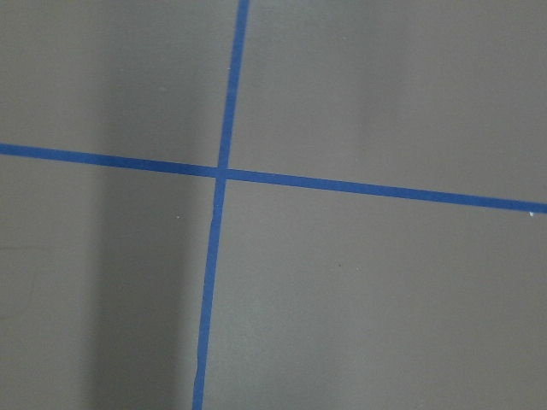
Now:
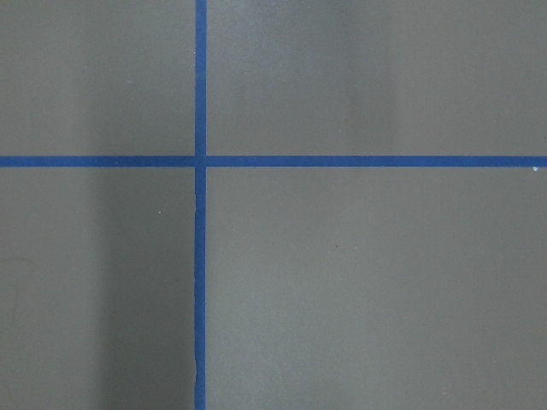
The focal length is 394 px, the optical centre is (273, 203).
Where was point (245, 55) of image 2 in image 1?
[276, 76]
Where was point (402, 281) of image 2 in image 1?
[396, 304]
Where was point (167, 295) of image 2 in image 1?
[178, 295]
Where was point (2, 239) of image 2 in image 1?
[24, 226]
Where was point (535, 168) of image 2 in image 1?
[531, 213]
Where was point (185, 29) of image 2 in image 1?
[220, 44]
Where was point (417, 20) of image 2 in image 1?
[442, 63]
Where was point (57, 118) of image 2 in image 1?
[87, 116]
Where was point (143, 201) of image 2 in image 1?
[163, 204]
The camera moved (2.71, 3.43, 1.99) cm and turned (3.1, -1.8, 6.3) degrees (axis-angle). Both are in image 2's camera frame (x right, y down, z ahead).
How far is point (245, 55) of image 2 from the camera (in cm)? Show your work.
In image 1: (276, 76)
Lens distortion: small
Without the rotation = (276, 76) rotated by (-3.1, 1.8, -6.3) degrees = (276, 99)
Parallax in y = 99 − 55 = 44 px
Pixels from centre = 99 − 203 = -104 px
Depth = (focal length × move down − pixels from centre × move ahead) / parallax = (394 × 3.43 − (-104) × 1.99) / 44 = (1351.42 − (-206.96)) / 44 = 1558.38 / 44 = 35.4 cm
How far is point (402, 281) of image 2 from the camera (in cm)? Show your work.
In image 1: (396, 304)
Lens distortion: small
Without the rotation = (396, 304) rotated by (-3.1, 1.8, -6.3) degrees = (423, 313)
Parallax in y = 313 − 281 = 32 px
Pixels from centre = 313 − 203 = 110 px
Depth = (focal length × move down − pixels from centre × move ahead) / parallax = (394 × 3.43 − 110 × 1.99) / 32 = (1351.42 − 218.9) / 32 = 1132.52 / 32 = 35.4 cm
